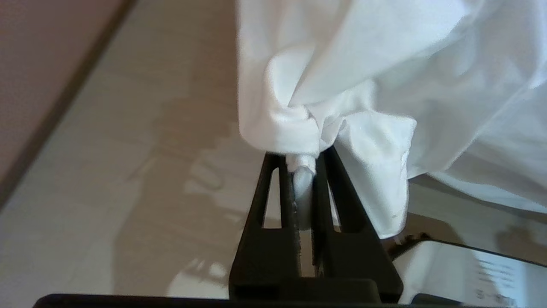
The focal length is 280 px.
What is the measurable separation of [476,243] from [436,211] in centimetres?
12.6

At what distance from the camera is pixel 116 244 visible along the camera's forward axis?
709 millimetres

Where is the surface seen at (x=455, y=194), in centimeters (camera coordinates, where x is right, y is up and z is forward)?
(48.5, -9.4, 76.1)

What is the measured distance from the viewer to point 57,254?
2.302 ft

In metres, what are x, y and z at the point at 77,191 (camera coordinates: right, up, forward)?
(-0.544, -0.084, 0.736)

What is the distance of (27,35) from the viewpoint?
0.644m

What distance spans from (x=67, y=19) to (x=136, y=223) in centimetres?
57.4

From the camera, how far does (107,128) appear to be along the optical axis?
2.578ft

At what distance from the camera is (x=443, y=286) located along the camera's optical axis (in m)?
0.486

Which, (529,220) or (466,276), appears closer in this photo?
(466,276)

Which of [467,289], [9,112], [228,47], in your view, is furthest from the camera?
[228,47]

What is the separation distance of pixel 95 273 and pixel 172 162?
1.105 ft

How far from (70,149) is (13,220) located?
0.223m

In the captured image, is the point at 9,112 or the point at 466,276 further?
the point at 9,112

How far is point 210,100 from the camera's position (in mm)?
814

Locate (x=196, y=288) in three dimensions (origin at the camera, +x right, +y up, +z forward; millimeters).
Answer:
(-204, -320, 688)

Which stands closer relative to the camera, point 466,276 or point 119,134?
point 466,276

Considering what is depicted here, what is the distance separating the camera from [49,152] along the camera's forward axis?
76.2 centimetres

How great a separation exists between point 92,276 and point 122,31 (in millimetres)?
733

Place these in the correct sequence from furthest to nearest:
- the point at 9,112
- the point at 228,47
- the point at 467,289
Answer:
the point at 228,47
the point at 9,112
the point at 467,289

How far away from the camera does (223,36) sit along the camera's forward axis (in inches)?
34.76

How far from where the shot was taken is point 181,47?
2.840ft

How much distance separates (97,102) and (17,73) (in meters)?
0.185
